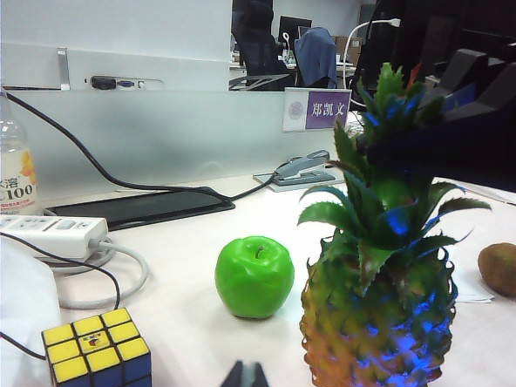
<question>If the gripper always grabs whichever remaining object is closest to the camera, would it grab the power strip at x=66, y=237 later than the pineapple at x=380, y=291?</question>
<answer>yes</answer>
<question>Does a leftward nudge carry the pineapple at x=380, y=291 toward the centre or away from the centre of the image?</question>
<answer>toward the centre</answer>
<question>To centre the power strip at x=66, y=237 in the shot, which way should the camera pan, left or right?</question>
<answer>left</answer>
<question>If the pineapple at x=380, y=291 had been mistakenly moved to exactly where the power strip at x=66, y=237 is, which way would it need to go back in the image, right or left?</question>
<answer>right</answer>
